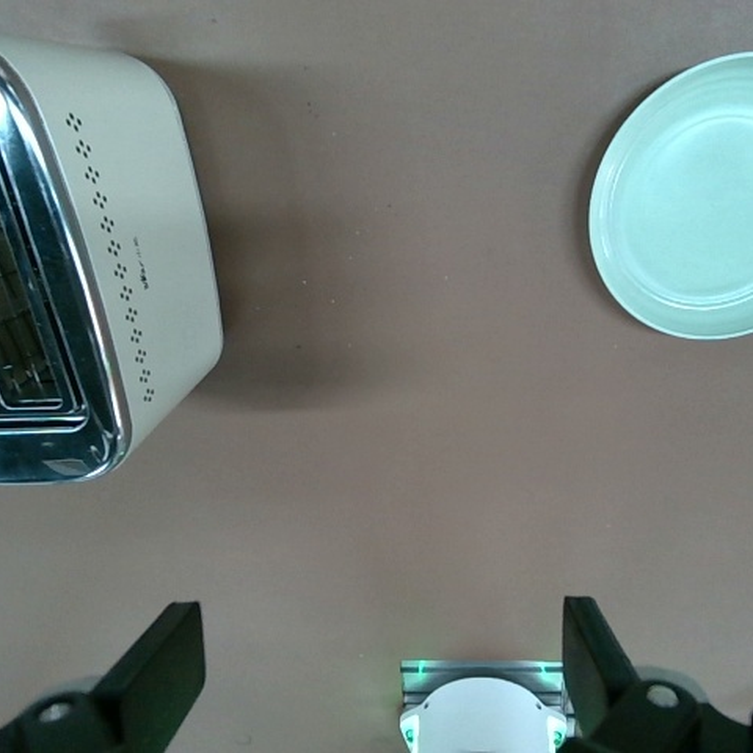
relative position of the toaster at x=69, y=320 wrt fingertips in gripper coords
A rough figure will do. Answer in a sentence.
The fingertips will meet the toaster after a gripper-frame move of 0.18 m to the left, 0.08 m up and 0.17 m forward.

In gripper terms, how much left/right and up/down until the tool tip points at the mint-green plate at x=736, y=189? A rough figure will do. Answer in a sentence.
To line the gripper up with the mint-green plate, it should move 0.24 m to the right and 0.18 m up.

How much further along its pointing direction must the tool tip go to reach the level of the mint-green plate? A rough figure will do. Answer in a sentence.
Counting only the direction the gripper points, the mint-green plate is ahead of the jaw tips by 0.30 m.

